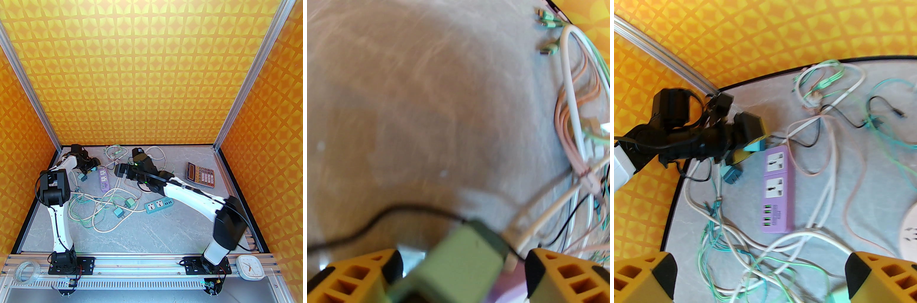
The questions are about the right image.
Input: In which direction and by how much should the end effector translate sideways to align with the purple socket strip at column 776, row 189?
Output: Close to 3.2 cm right.
Input: how much further forward from the gripper tips to the purple socket strip at column 776, row 189
Output: Roughly 22.6 cm ahead of the tips.
